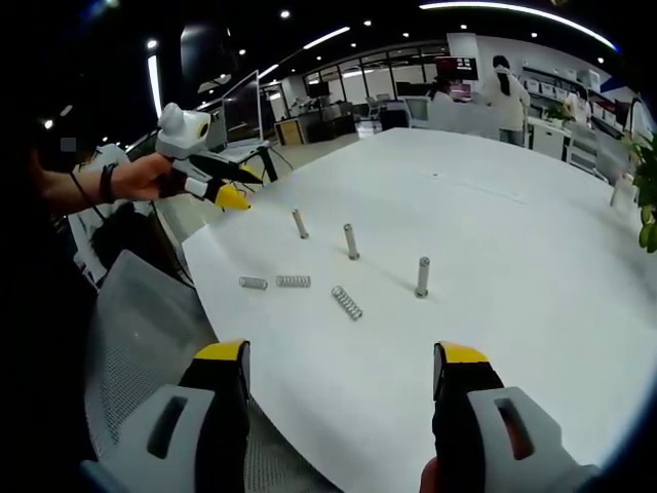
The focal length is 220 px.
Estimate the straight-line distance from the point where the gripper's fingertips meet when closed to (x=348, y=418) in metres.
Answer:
0.104

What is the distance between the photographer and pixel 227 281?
354 mm

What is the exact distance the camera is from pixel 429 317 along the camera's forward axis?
0.226 meters

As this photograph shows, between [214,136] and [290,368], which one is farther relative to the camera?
[214,136]

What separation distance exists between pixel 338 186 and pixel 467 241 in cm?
35.9

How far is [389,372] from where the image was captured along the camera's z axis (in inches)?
7.53

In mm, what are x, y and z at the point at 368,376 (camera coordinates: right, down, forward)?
(31, 127, 193)

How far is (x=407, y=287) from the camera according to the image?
26.8cm

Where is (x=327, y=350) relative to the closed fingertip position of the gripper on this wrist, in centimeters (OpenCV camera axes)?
(-1.4, 4.9, 10.0)

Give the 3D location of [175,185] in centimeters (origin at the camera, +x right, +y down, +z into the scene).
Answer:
(-23.6, -9.6, 24.2)

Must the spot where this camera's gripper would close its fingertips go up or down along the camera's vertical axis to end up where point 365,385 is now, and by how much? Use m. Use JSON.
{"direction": "down", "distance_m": 0.072}

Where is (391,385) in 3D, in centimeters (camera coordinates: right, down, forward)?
(5.3, 13.1, 17.9)

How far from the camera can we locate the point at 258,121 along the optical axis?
20.86 inches

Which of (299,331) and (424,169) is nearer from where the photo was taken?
(299,331)

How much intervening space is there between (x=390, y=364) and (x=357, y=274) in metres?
0.137

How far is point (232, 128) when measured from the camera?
66.5 cm

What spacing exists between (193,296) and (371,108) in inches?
230.42

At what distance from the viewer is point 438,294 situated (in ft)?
0.811

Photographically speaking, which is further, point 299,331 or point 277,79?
point 277,79

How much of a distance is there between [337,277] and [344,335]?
0.093 metres

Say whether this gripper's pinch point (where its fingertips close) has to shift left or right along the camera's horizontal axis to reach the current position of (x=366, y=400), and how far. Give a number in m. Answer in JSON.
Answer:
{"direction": "right", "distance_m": 0.025}

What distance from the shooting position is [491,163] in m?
0.512

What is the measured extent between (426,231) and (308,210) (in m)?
0.265

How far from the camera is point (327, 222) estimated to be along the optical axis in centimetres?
42.6

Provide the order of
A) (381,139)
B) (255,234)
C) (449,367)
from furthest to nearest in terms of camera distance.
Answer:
1. (381,139)
2. (255,234)
3. (449,367)

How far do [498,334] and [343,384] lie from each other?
18.0 cm

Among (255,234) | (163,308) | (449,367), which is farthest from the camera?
(255,234)
